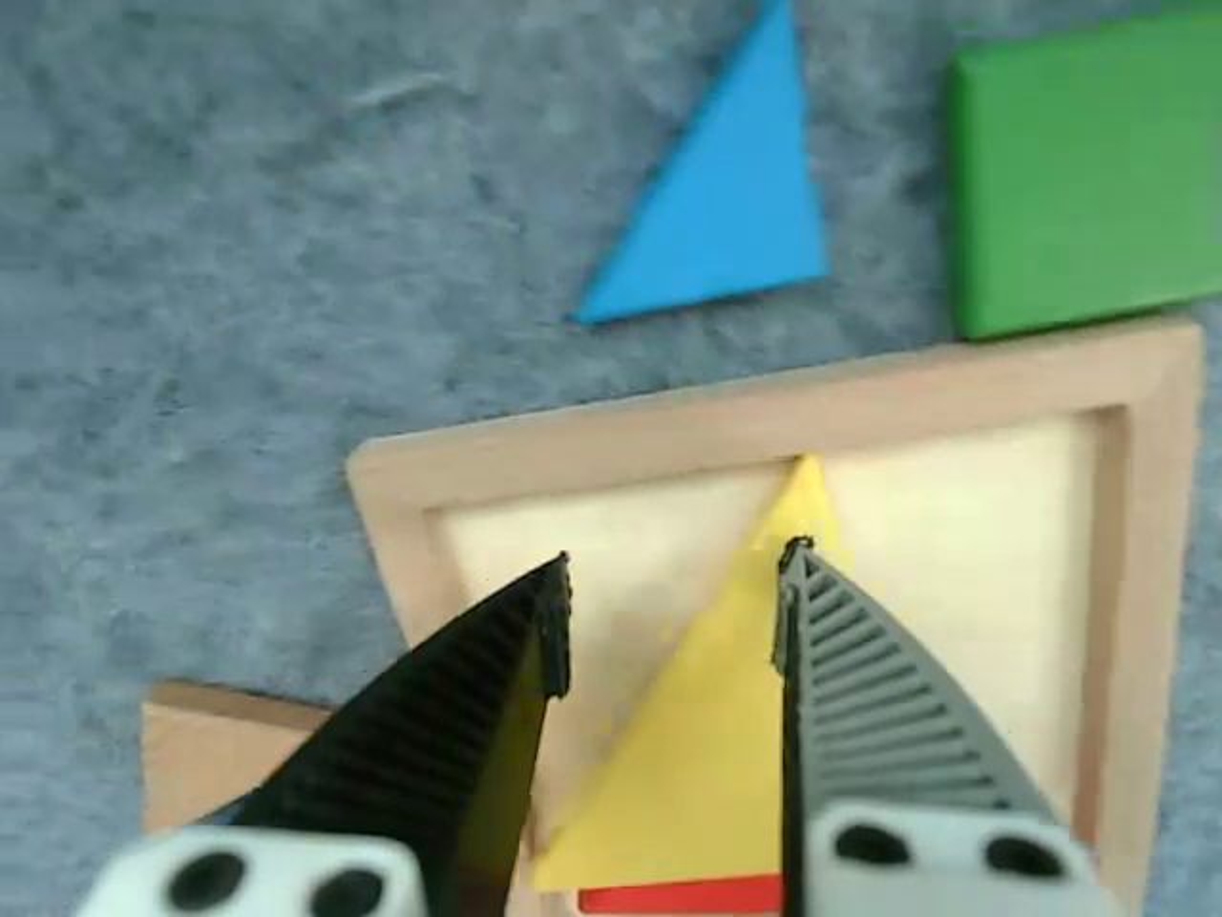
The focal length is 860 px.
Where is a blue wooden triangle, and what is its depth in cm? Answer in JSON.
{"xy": [726, 182], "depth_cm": 10.9}
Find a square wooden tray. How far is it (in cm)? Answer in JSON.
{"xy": [764, 409], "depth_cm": 12.2}
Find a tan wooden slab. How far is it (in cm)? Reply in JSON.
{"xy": [212, 747], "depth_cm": 15.2}
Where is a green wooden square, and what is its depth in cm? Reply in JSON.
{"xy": [1089, 172], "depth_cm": 10.6}
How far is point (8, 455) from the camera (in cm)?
13.8
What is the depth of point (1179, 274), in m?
0.111
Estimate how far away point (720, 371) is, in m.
0.129
